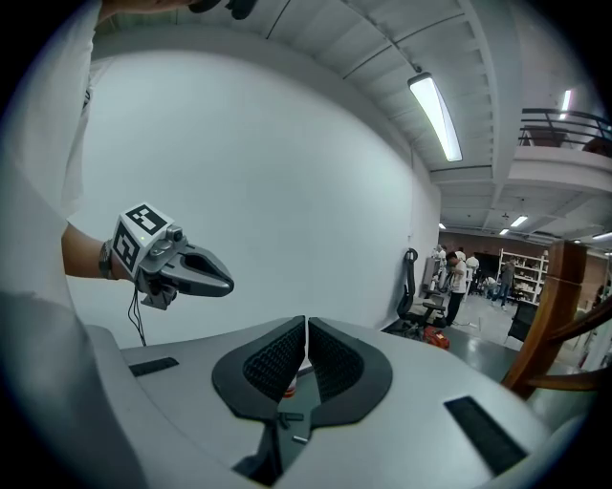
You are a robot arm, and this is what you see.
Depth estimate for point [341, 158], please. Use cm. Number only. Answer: 90.4
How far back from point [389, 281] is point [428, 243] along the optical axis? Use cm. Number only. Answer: 75.2
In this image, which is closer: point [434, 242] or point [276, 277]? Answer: point [276, 277]
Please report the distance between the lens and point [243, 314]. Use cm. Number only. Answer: 69.6
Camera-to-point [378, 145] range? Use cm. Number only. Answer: 110.9
